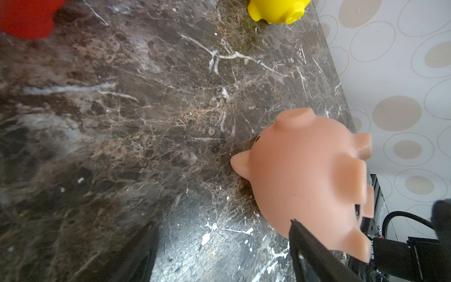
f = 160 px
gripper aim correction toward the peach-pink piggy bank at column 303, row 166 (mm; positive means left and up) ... [-59, +20]
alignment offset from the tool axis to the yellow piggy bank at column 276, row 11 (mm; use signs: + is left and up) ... [-82, +145]
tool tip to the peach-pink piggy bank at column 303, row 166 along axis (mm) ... 34
